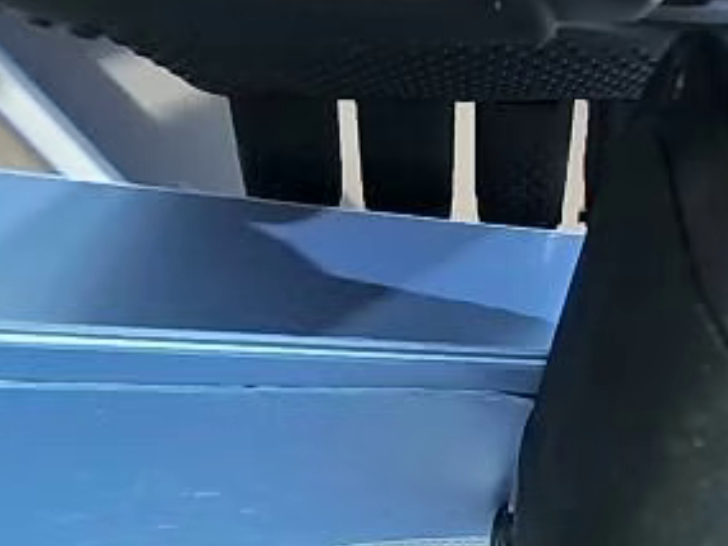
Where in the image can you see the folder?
[88,475]

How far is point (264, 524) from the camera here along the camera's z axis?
121mm

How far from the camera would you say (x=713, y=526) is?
70 mm

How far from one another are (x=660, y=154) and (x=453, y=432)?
0.169ft

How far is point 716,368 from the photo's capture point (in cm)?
6.1

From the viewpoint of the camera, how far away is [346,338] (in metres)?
0.096

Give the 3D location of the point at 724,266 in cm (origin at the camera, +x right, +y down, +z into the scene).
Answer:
(2.8, -0.1, 5.6)

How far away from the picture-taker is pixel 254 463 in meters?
0.112

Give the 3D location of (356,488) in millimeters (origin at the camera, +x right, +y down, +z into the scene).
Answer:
(-1, 30, 112)

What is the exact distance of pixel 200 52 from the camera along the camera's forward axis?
79 millimetres

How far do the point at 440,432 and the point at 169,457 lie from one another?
38 millimetres

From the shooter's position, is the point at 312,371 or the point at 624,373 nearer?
the point at 624,373

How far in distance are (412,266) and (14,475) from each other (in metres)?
0.062

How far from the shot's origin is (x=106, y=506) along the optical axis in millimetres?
121

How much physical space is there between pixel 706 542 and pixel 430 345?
3.8 centimetres

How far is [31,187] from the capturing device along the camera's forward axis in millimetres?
116

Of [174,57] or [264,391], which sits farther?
[264,391]
